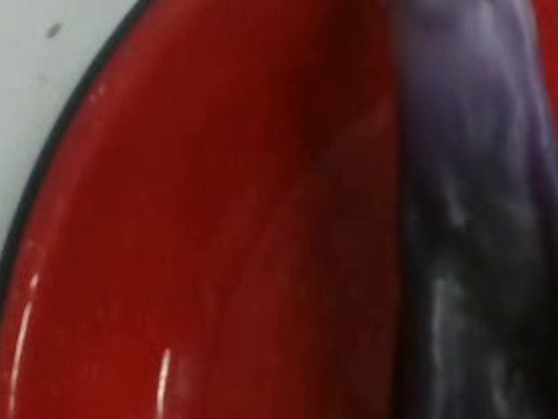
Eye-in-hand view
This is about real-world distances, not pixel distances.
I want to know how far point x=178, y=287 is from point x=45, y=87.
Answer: 1.8 inches.
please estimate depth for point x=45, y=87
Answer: 9.0 inches.
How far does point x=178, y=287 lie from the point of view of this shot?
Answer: 9.0 inches.
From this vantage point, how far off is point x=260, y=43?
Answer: 8.8 inches.
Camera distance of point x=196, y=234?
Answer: 9.0 inches.
